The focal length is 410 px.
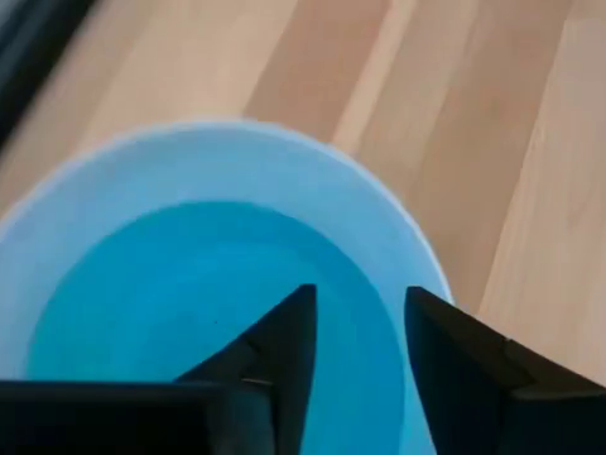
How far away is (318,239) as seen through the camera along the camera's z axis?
0.175m

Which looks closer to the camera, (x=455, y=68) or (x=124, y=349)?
(x=124, y=349)

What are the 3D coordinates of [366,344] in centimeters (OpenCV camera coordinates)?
(2.7, 5.0, 17.2)

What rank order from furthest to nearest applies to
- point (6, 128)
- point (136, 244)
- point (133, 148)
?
1. point (6, 128)
2. point (136, 244)
3. point (133, 148)

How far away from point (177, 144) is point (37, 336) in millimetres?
87

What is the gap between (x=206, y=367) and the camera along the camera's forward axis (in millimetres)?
64

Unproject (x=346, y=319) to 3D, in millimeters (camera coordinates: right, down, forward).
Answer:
(19, 39, 175)

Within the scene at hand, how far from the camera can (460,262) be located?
191mm

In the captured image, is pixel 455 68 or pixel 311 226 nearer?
pixel 311 226

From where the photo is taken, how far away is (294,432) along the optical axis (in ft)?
0.247

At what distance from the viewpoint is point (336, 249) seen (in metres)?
0.174

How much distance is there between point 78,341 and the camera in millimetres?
160

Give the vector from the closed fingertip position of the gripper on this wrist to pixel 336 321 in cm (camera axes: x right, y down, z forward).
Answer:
(-0.1, 2.0, 6.6)

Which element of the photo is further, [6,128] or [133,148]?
[6,128]

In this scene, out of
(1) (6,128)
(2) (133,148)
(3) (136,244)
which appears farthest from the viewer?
(1) (6,128)

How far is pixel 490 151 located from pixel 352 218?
0.094 metres

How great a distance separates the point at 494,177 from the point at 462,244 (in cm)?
3.9

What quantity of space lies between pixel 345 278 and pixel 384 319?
0.078 ft

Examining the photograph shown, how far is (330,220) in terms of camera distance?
16.8 cm

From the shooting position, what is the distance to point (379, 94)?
0.212 m

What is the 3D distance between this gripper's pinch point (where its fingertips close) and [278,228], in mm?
74

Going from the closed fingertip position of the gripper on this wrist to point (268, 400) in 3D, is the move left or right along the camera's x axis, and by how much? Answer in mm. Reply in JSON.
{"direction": "left", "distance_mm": 20}

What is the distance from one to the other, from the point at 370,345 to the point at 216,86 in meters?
0.148

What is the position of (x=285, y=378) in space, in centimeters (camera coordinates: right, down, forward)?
(-0.3, 2.4, 6.5)

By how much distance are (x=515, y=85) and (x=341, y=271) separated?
141 mm

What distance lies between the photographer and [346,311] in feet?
0.574

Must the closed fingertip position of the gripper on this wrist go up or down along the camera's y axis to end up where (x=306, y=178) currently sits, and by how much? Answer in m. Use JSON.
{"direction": "up", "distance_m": 0.039}
